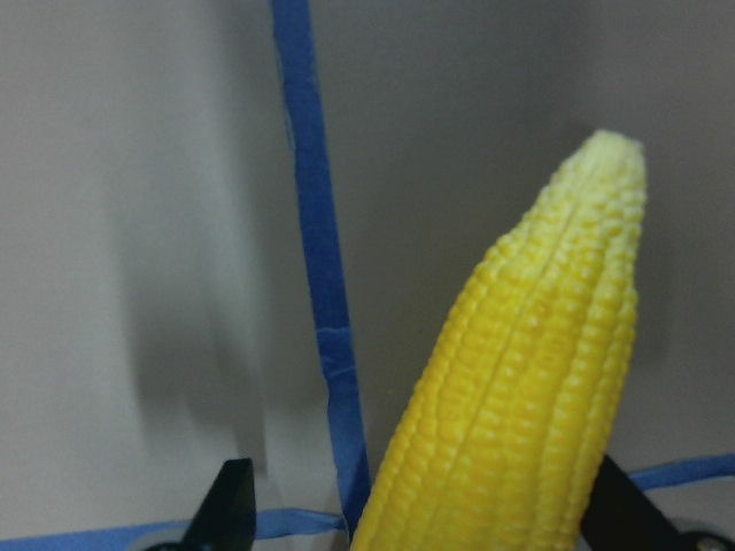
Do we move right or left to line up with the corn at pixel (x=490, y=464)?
From the hand's current position, the corn at pixel (x=490, y=464) is to the right.

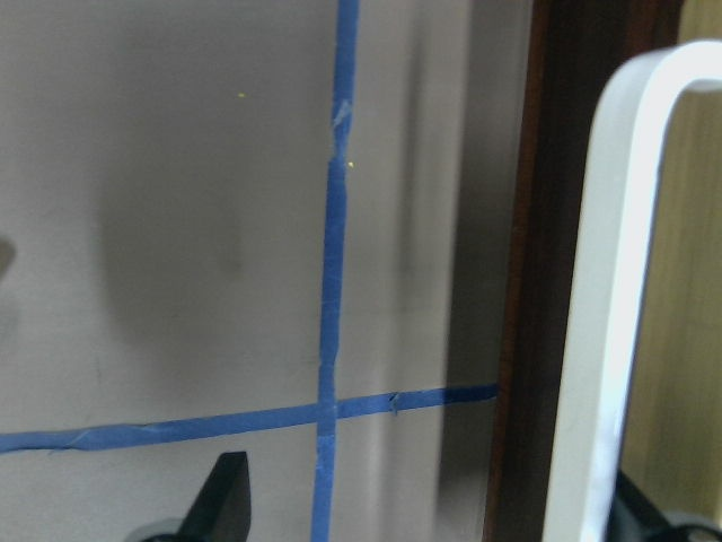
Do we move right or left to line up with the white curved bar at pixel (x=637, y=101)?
From the hand's current position, the white curved bar at pixel (x=637, y=101) is to the right.

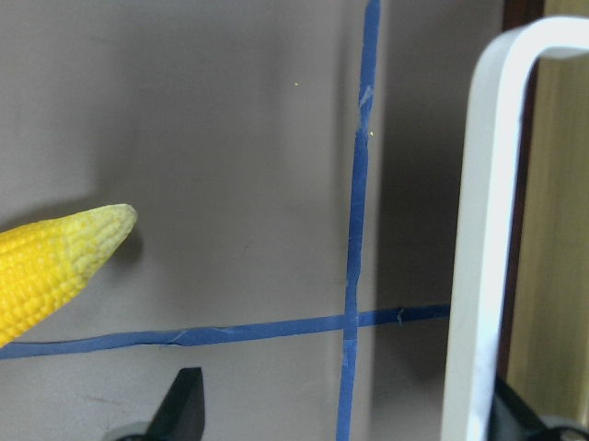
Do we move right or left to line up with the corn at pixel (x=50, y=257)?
From the hand's current position, the corn at pixel (x=50, y=257) is to the left.

